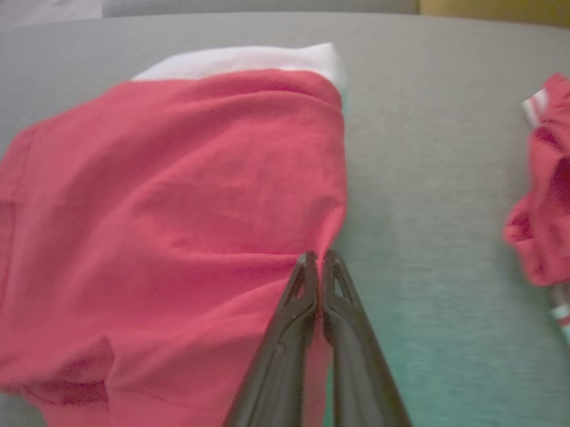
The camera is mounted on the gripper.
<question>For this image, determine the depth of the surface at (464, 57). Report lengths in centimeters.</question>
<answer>24.1 cm</answer>
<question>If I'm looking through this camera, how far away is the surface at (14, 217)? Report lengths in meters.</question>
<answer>0.142 m</answer>
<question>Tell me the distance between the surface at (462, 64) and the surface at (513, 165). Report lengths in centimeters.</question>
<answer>11.6 cm</answer>
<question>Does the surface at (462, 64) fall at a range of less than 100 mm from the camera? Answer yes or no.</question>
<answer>no</answer>
